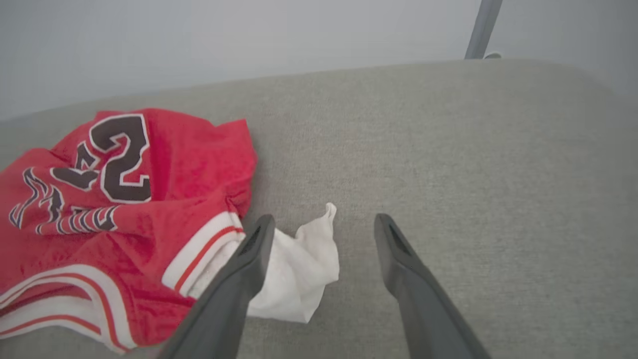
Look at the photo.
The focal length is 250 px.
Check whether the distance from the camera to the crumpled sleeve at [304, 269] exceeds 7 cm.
yes
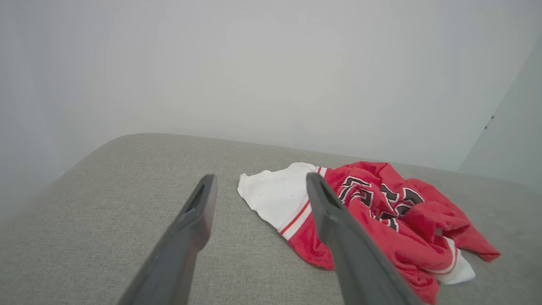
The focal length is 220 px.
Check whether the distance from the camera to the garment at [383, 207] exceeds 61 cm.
no
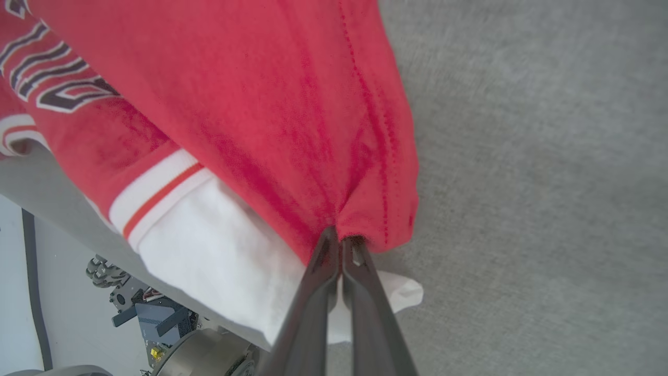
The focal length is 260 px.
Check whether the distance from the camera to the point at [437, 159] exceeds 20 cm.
no
